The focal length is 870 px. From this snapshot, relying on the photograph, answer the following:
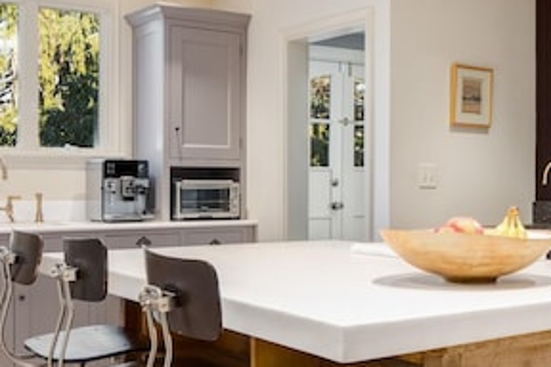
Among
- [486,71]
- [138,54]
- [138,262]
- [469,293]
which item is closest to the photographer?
[469,293]

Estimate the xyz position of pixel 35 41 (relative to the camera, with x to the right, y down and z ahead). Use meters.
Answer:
(-1.44, -0.86, 5.60)

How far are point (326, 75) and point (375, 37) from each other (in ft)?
8.17

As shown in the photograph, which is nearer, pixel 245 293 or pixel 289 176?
pixel 245 293

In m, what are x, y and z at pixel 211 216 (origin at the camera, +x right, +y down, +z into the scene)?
(-0.39, 0.21, 5.52)

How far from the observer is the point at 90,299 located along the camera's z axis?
223cm

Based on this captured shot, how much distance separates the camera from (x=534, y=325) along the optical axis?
5.00ft

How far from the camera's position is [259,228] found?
5549 mm

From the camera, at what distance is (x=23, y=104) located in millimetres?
5560

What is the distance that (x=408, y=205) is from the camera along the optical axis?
14.5ft

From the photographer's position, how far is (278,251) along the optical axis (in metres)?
2.88

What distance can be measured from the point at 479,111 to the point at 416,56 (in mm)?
525

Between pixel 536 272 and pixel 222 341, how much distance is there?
3.48 feet

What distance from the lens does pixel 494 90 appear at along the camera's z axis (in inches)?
187

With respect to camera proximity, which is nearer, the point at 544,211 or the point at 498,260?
the point at 498,260

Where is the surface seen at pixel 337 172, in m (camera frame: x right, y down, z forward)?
(0.50, -0.08, 6.93)

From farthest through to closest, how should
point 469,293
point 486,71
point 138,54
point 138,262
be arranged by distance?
point 138,54 > point 486,71 > point 138,262 > point 469,293

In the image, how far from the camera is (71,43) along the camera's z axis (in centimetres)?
575

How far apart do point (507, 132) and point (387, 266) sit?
110 inches

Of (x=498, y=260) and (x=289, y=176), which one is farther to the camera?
(x=289, y=176)

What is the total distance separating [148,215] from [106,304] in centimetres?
65

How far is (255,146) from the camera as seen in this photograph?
18.5 feet

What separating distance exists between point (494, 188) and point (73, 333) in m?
2.71
